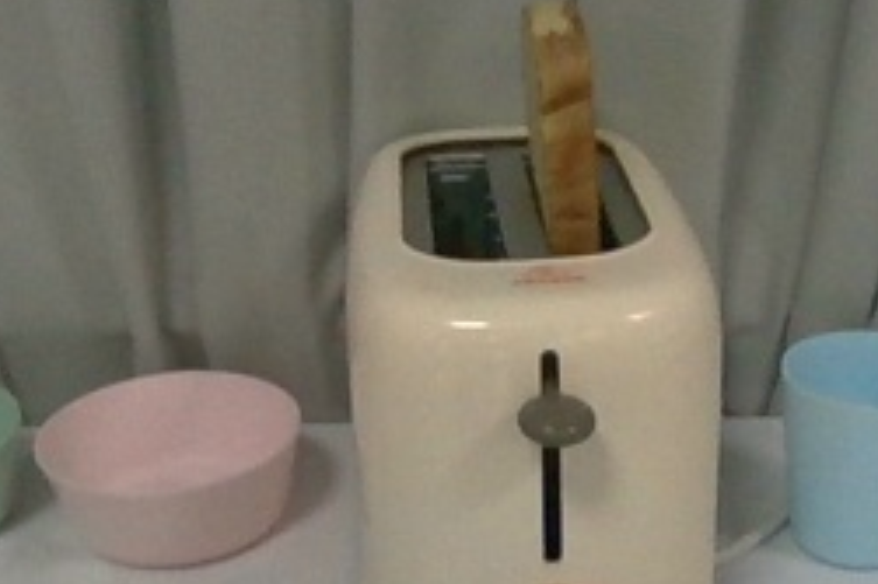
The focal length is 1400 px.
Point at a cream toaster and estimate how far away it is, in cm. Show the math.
Position in the image: (536, 389)
Edges: (355, 410), (718, 410)
Size in the image = 718 - 355 = 363 px
Physical size: about 12.3 cm
Distance from the camera = focal length * physical size / size in the image = 1400 * 12.3 / 363 = 47.4 cm
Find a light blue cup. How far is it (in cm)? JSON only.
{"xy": [855, 375], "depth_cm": 61.2}
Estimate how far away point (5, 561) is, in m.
0.62
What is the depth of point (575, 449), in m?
0.46
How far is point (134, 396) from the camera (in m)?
0.67
